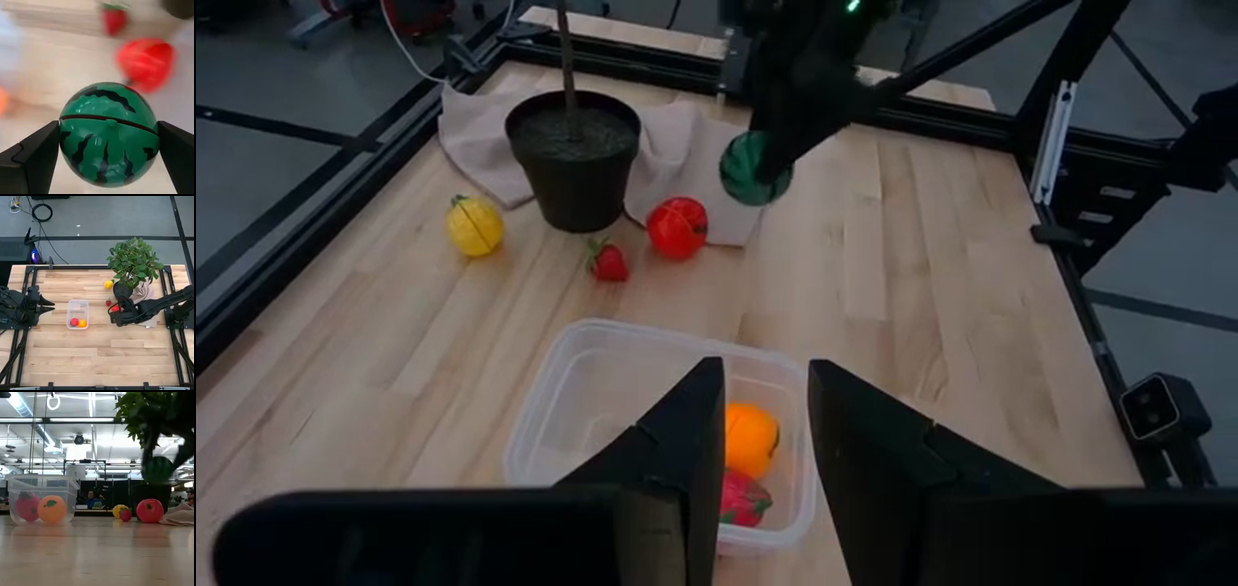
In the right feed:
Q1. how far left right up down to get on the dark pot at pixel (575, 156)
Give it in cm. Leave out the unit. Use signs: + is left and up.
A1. [+14.1, +1.5]

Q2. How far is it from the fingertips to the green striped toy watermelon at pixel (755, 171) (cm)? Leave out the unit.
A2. 33.4

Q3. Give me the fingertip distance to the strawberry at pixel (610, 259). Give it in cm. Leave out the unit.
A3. 38.7

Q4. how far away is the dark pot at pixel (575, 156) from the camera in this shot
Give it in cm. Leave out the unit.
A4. 46.8

